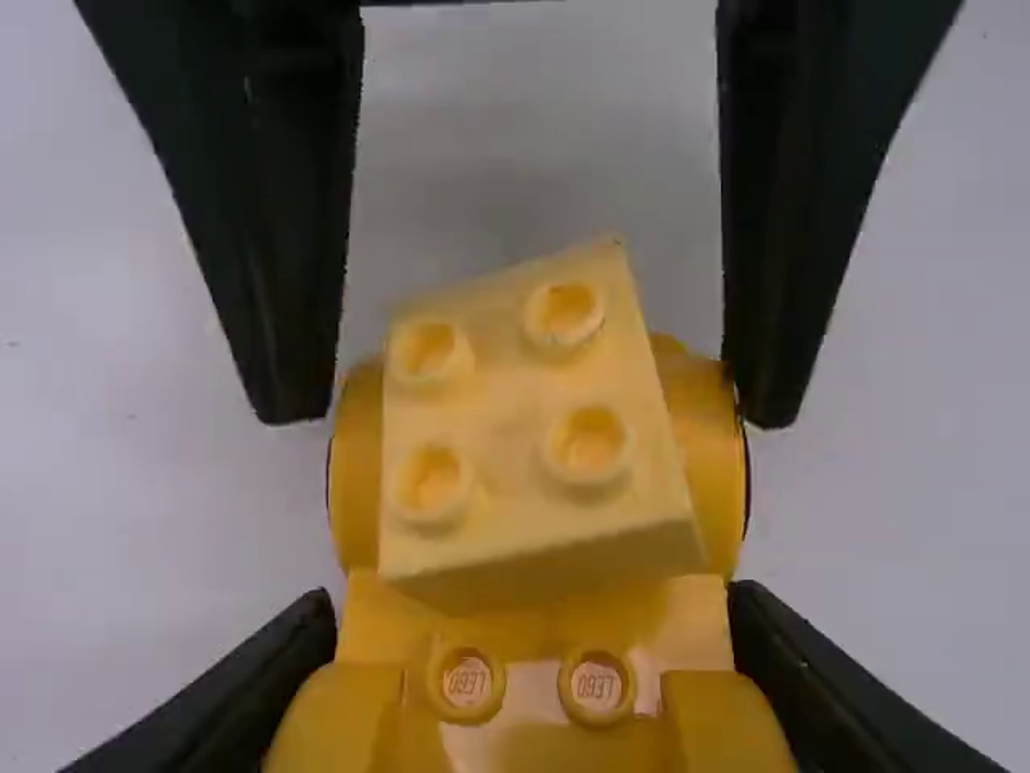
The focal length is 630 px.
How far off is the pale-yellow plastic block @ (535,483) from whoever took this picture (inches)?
2.5 inches
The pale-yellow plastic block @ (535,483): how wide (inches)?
1.2 inches
